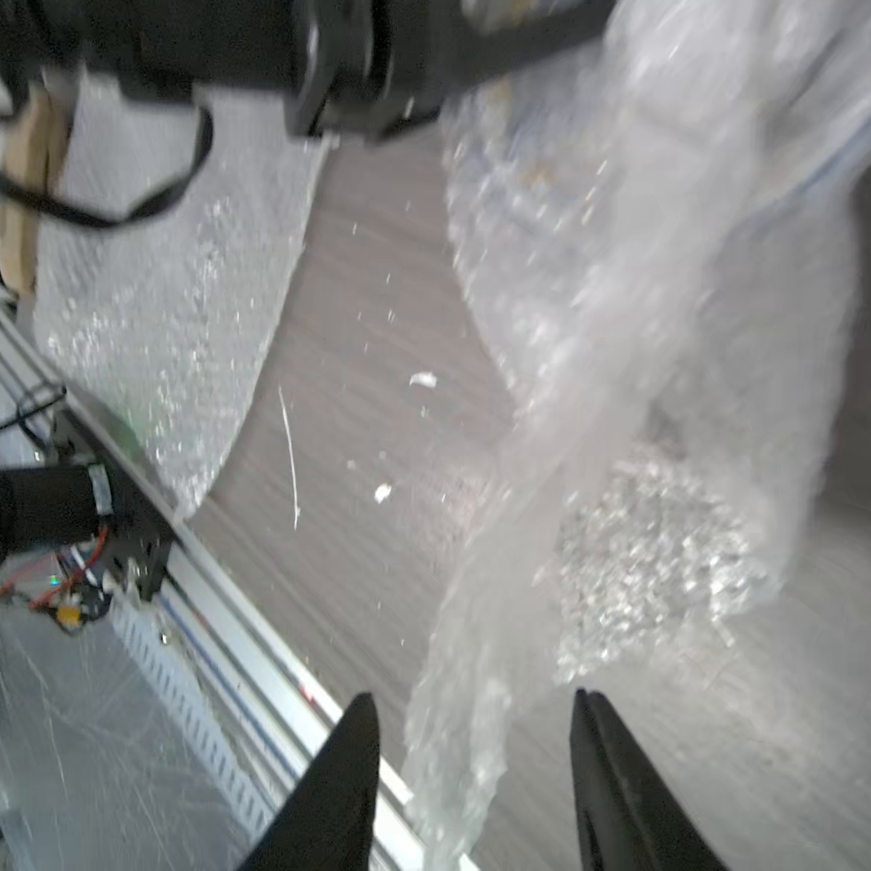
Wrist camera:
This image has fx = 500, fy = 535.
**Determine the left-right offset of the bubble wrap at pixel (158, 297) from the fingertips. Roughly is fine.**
Probably 10 inches left.

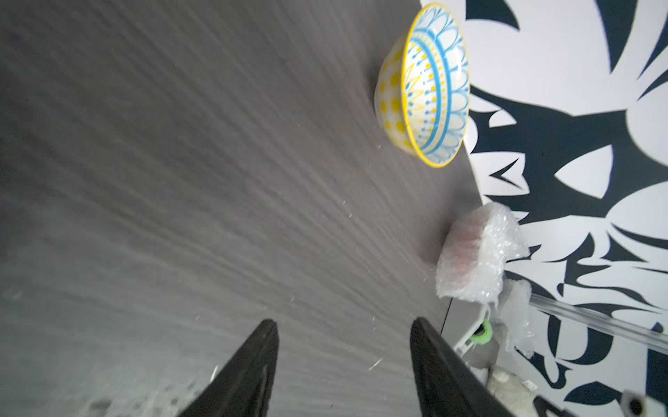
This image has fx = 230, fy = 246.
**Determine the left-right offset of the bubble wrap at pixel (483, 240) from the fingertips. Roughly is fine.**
Probably 7 inches right.

